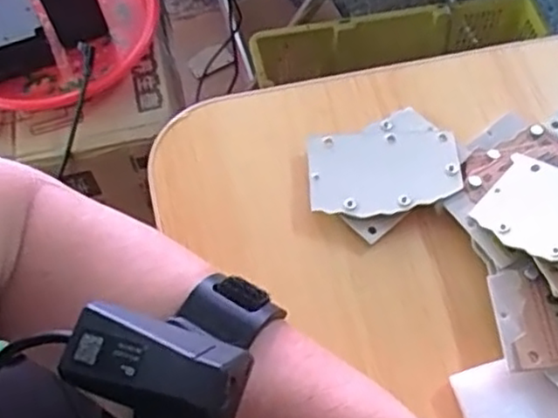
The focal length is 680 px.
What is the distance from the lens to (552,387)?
32.3 cm

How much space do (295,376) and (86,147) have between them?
1.589ft

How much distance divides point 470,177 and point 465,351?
0.098m

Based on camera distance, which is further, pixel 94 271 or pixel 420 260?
pixel 420 260

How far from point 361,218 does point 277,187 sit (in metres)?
0.054

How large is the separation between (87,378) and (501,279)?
21.0 cm

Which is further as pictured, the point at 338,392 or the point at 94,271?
the point at 94,271

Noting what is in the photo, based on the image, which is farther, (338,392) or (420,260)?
(420,260)

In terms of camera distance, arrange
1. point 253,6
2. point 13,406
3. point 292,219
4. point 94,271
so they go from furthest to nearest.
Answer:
point 253,6 > point 13,406 > point 292,219 > point 94,271

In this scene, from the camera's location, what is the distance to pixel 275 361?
0.283 m

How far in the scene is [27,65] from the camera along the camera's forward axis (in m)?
0.725

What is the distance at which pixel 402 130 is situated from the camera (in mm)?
401

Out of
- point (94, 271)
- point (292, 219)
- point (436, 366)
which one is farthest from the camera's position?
point (292, 219)

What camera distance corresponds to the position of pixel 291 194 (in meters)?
0.391

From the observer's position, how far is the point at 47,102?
712 millimetres

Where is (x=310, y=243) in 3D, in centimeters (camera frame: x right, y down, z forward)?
(1.8, 1.9, 37.9)

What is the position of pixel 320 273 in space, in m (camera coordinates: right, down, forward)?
(0.023, 0.036, 0.372)

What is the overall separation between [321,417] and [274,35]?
892mm

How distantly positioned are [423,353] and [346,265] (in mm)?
63

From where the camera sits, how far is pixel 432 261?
1.218ft

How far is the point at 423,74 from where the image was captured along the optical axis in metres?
0.436

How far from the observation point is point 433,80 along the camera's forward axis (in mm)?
433

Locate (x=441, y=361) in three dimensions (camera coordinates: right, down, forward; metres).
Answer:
(0.084, 0.079, 0.346)
